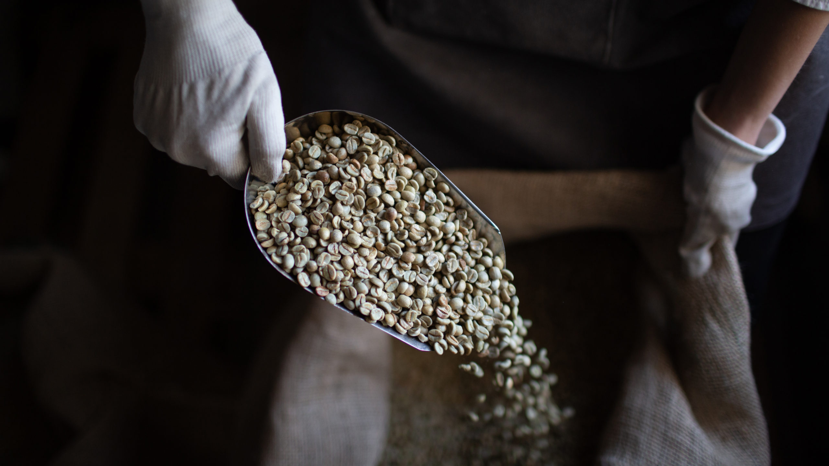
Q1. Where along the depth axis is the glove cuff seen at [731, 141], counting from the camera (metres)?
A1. Roughly 0.485 m.

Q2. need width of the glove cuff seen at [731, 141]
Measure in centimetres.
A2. Approximately 7.9 cm.

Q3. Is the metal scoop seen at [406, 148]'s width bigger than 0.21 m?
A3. no

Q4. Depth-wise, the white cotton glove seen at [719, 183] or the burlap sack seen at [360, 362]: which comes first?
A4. Should be the white cotton glove.

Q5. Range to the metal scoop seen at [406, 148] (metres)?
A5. 0.428 m from the camera.

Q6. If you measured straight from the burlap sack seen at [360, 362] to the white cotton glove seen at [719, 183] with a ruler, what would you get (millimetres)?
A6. Best guess: 415 mm.

